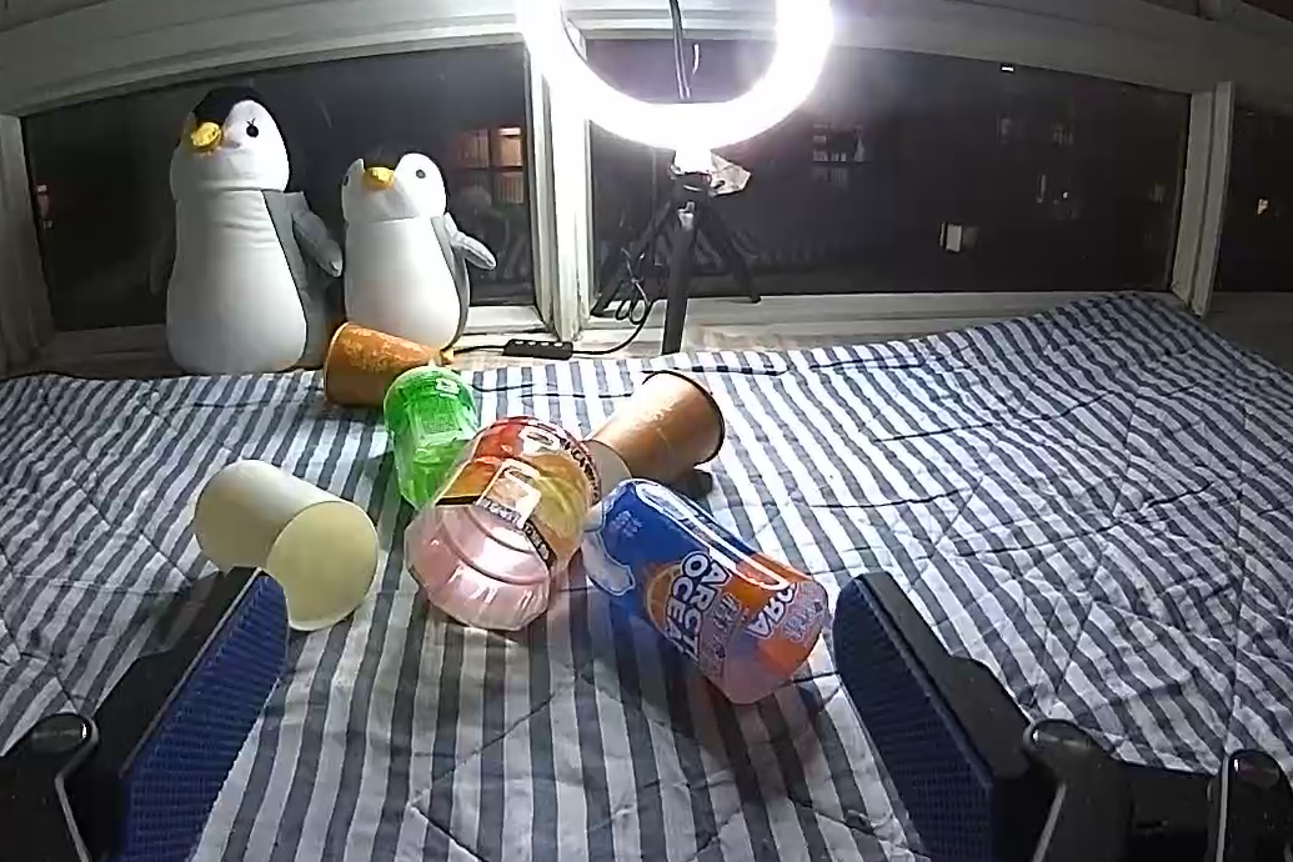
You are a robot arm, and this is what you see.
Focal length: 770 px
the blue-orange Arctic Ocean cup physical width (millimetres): 60
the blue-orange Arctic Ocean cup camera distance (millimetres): 335
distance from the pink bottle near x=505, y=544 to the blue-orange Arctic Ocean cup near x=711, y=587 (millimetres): 103
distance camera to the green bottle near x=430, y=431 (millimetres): 494
